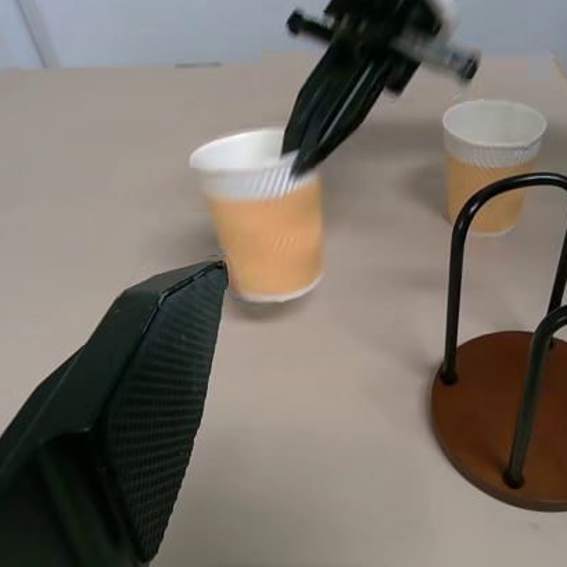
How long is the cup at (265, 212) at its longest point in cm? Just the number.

10.8

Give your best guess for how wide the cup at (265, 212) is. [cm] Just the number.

6.3

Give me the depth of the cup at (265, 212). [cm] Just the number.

30.2

